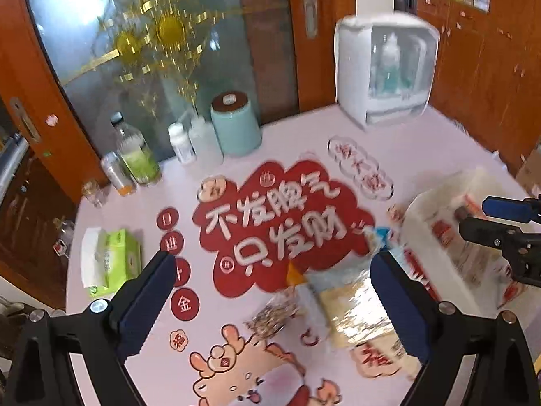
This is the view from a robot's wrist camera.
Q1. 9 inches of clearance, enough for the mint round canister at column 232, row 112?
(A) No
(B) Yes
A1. B

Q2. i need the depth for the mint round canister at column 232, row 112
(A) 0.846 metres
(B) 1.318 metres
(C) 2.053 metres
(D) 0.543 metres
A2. D

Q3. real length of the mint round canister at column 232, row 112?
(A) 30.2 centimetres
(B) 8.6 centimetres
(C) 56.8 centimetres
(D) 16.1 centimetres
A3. D

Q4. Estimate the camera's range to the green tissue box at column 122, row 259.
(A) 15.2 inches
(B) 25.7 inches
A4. A

